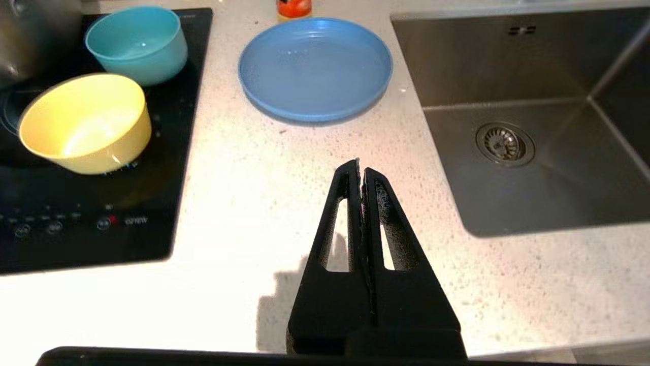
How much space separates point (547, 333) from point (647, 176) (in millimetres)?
572

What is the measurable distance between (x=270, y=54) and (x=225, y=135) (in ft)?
0.514

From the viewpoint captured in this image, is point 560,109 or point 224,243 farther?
point 560,109

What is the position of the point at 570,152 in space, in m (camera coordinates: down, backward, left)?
(-0.072, -0.666, -0.501)

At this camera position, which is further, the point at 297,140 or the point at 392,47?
the point at 392,47

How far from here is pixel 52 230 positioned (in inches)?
13.02

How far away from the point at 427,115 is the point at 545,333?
0.523m

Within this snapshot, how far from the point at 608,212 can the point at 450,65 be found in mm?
394

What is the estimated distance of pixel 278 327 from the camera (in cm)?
28.2

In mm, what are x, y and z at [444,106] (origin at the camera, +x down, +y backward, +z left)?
(-178, -719, -260)

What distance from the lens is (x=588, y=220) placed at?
23.05 inches

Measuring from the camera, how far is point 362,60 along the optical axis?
0.468m

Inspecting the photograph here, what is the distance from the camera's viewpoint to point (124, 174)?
1.214ft

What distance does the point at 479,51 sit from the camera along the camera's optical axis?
619 mm

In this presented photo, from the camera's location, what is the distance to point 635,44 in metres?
0.634

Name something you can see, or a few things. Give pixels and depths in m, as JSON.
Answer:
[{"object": "plate", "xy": [314, 69], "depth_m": 0.465}]

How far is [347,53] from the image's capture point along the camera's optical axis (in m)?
0.481

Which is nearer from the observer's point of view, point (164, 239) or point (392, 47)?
point (164, 239)
